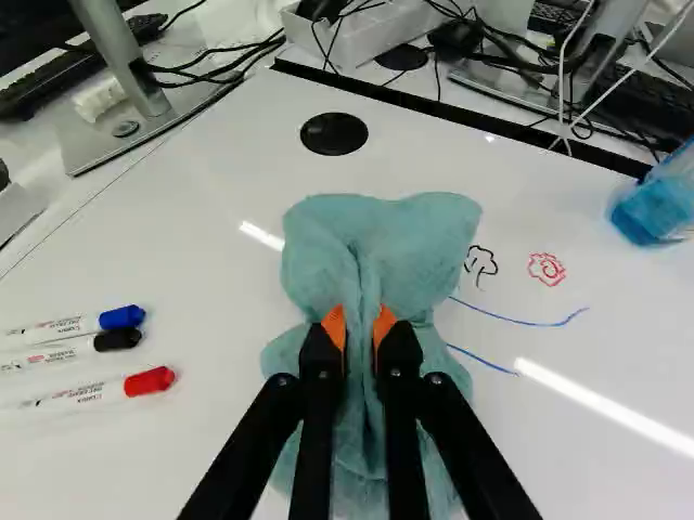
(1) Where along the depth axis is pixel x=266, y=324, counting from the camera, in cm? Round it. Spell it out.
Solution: Twenty-two centimetres
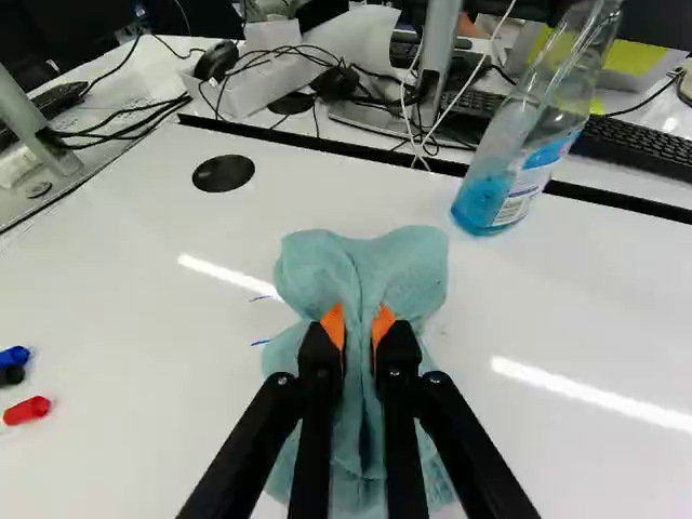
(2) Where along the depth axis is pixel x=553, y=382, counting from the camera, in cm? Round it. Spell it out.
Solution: Twenty-two centimetres
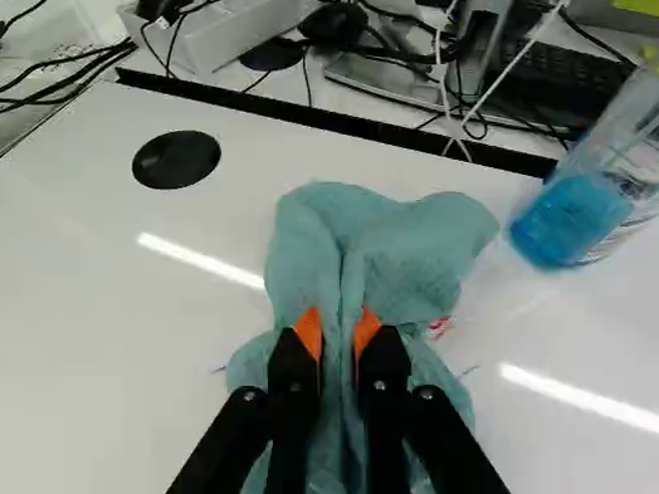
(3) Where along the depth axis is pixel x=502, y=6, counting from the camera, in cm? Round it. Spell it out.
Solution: Twenty-eight centimetres
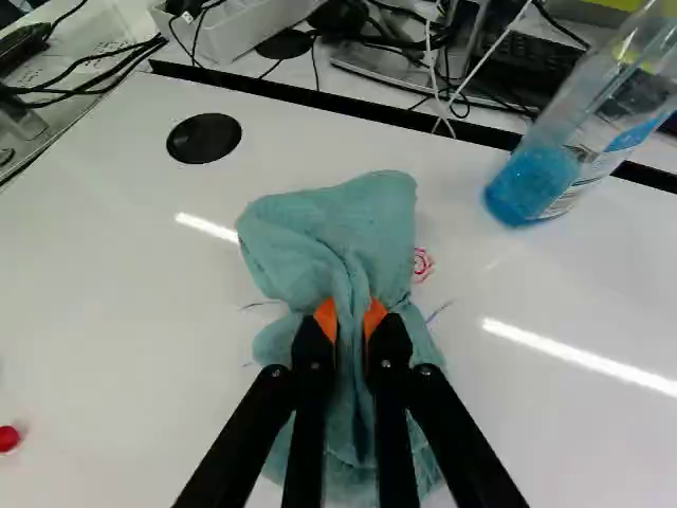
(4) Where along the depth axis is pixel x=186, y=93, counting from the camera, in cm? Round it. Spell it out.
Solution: Thirty-five centimetres
